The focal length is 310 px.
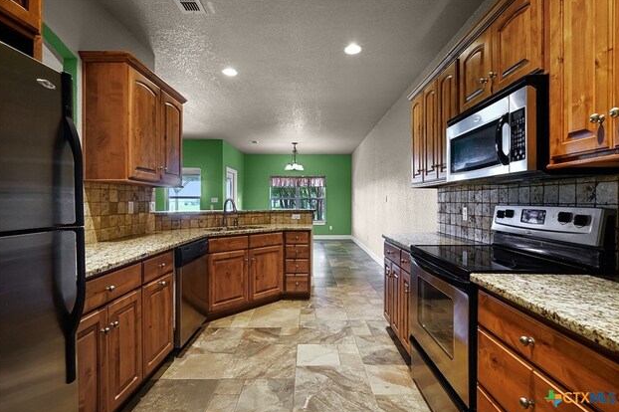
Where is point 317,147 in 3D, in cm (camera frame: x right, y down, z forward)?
(24, -164, 862)

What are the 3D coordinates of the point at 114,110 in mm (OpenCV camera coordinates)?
(-1413, -690, 2239)

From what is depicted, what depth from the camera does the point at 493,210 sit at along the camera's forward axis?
7.10ft

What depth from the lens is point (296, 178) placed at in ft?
31.8

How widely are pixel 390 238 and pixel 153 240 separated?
1.98m

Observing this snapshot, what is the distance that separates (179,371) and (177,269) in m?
0.72

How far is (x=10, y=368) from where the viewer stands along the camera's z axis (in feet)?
2.88

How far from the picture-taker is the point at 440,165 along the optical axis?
7.71ft

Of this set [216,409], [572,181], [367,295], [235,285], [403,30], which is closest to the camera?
[572,181]

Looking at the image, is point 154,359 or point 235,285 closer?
point 154,359

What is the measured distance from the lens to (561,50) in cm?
124

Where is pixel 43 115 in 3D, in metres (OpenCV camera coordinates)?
(-0.85, -0.29, 0.98)

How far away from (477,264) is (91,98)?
2.73 meters

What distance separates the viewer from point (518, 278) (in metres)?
1.23

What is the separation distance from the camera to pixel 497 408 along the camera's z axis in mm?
1141

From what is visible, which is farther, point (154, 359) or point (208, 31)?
point (208, 31)

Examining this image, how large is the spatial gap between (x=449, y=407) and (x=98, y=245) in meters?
2.35

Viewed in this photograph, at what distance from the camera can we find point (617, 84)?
101 centimetres

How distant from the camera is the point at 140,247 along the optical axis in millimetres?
2062

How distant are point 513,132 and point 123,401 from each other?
2461mm

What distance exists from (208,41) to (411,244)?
255 centimetres

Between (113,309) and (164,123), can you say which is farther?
(164,123)

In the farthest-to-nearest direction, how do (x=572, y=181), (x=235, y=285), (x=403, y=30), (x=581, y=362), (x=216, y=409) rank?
(x=235, y=285), (x=403, y=30), (x=216, y=409), (x=572, y=181), (x=581, y=362)
